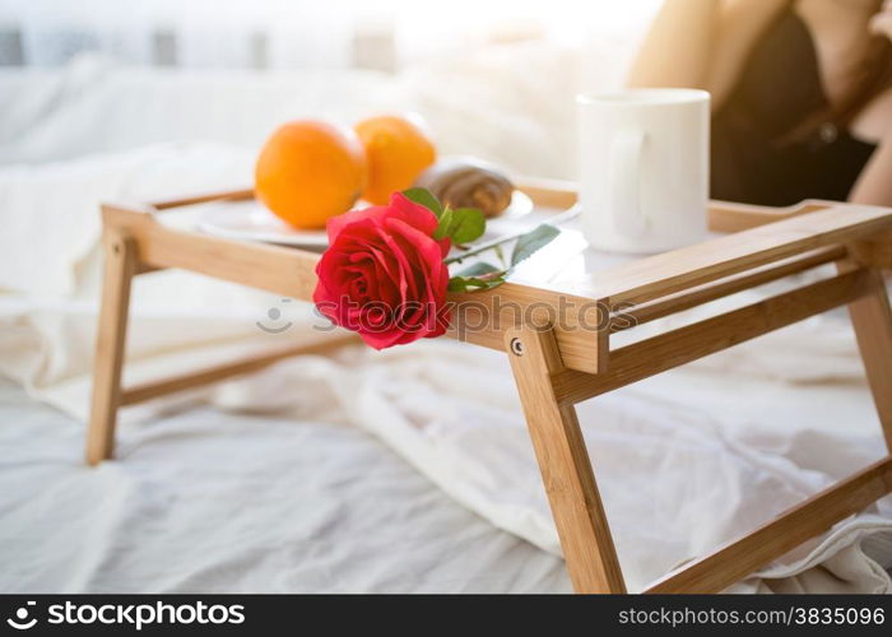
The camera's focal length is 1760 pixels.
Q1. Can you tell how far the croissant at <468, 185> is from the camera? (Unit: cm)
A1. About 117.1 centimetres.

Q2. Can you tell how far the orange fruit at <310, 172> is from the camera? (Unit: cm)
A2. About 115.7 centimetres.

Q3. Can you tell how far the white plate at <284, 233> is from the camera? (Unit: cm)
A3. About 116.7 centimetres.

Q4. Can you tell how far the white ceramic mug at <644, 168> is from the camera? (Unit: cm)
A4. About 109.9 centimetres.

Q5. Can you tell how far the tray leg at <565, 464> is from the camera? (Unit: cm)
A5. About 97.0 centimetres.

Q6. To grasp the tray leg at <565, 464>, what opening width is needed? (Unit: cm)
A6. Around 2.7 centimetres across.

